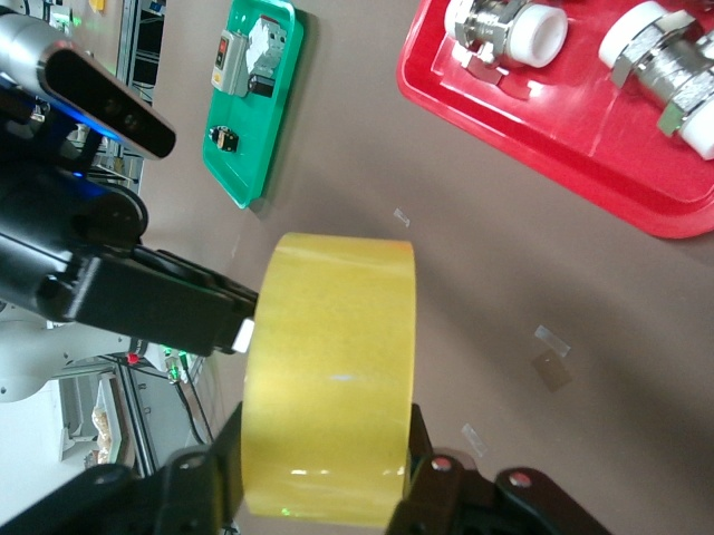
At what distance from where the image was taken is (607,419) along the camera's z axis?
0.32 meters

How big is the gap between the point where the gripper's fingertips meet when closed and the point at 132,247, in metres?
0.13

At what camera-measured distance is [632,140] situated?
12.00 inches

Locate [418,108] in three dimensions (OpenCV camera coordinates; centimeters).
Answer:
(6.5, -17.6, 47.1)

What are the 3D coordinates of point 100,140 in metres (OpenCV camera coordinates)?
(-0.136, -0.067, 0.224)

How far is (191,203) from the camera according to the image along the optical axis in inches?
41.33

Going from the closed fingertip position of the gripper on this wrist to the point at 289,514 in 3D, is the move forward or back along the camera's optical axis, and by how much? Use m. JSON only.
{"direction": "back", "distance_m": 0.029}

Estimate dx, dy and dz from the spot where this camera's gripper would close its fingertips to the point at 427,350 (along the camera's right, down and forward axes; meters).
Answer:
(0.084, 0.027, 0.300)

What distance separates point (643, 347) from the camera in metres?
0.31

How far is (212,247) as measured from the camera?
3.084 feet

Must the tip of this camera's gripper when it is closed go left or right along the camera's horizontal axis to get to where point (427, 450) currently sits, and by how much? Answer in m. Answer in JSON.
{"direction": "right", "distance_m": 0.030}

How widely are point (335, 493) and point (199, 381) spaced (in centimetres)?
97.9

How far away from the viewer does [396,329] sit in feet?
0.43

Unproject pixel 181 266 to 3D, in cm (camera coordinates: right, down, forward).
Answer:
(-8.9, -0.1, 21.4)

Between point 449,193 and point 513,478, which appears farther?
point 449,193

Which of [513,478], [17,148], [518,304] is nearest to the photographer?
[513,478]

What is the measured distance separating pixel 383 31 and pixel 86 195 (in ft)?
1.41

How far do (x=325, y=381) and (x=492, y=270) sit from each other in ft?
1.01

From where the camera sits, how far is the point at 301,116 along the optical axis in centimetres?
65.5

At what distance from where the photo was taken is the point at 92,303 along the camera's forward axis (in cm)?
18.6

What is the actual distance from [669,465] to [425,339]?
0.758ft

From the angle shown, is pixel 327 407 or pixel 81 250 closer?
pixel 327 407

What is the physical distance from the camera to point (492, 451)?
0.40m

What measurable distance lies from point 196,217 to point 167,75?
487 millimetres

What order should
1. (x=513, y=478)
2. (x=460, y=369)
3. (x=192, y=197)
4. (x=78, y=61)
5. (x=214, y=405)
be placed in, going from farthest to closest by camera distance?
(x=192, y=197)
(x=214, y=405)
(x=460, y=369)
(x=78, y=61)
(x=513, y=478)

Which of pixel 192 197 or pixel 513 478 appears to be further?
pixel 192 197

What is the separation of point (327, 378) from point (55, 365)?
926mm
